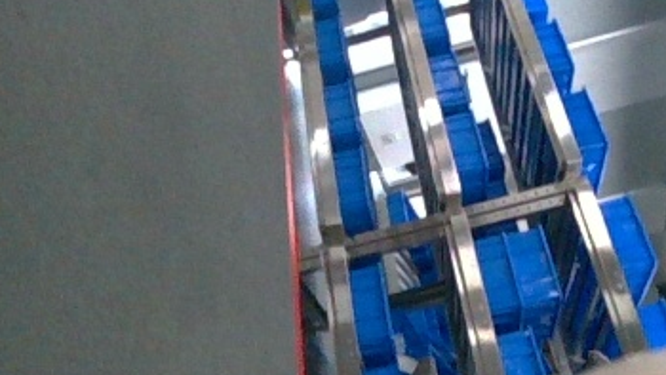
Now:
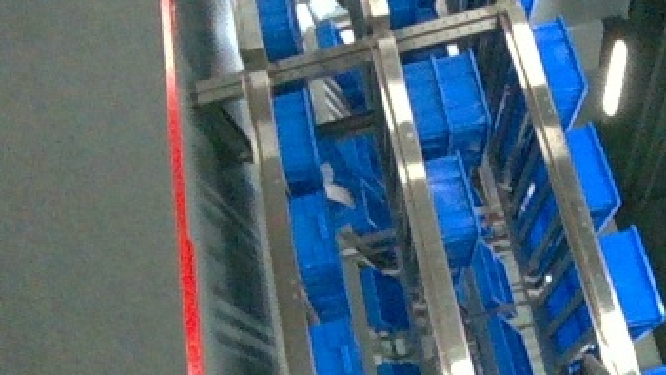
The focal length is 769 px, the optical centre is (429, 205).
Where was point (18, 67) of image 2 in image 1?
[197, 339]
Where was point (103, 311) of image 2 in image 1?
out of view
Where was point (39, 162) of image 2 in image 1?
out of view
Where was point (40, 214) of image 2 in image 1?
out of view
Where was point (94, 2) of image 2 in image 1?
[244, 261]
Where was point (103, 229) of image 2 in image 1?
out of view
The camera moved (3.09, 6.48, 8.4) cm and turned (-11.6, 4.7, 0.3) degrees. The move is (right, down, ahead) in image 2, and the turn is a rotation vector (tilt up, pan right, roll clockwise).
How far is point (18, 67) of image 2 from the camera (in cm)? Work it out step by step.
Match in image 1: (197, 339)
Lens distortion: small
With the camera's turn undone = (197, 339) rotated by (11.6, -4.7, -0.3) degrees = (130, 185)
Parallax in y = 185 - 67 = 118 px
Pixels from centre = 185 - 205 = -20 px
Depth = (focal length · move down - pixels from centre · move ahead) / parallax = (769 · 6.48 - (-20) · 8.4) / 118 = (4983.12 - (-168)) / 118 = 5151.12 / 118 = 43.7 cm
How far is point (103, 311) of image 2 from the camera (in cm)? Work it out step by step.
Match in image 1: out of view, so can't triangulate
Depth by eye ≈ 44.8 cm
